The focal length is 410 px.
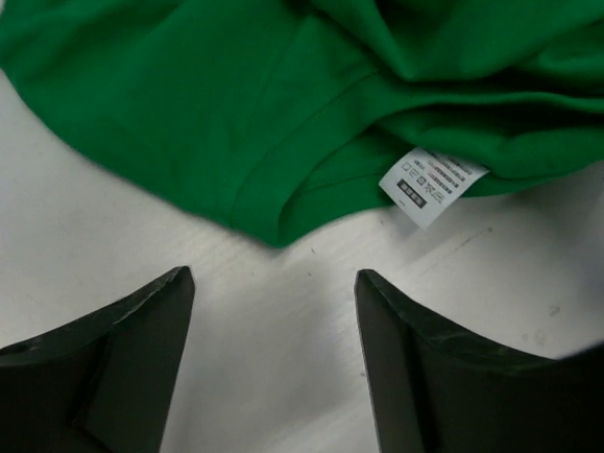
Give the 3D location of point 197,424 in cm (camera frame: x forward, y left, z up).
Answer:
(16.7, 4.3, -8.2)

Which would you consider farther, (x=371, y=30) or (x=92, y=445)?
(x=371, y=30)

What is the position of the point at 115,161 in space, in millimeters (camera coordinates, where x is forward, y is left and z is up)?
(170, 79, 28)

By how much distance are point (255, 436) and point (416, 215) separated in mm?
114

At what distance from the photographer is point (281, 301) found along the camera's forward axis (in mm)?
178

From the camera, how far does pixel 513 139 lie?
0.158 m

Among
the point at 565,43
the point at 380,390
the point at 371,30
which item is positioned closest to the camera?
the point at 380,390

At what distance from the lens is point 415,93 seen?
0.170m

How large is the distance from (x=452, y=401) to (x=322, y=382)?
0.122 metres

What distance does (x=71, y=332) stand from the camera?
0.281 feet

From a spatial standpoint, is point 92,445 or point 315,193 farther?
point 315,193

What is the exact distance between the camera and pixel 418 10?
0.551 feet

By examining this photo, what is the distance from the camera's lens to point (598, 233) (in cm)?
20.3

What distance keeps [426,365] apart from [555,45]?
0.124 metres

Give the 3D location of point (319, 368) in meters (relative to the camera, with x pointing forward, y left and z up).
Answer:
(0.177, -0.008, -0.062)

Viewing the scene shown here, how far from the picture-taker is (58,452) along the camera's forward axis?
0.068 meters

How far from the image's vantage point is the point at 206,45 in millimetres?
176

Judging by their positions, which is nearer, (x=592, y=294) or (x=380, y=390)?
(x=380, y=390)

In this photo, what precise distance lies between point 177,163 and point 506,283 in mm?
159

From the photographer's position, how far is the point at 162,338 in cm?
11.6

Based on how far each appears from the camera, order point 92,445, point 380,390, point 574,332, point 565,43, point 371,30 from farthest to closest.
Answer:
point 574,332 → point 371,30 → point 565,43 → point 380,390 → point 92,445

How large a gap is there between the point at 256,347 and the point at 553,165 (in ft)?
0.445

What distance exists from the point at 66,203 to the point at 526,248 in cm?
21.1
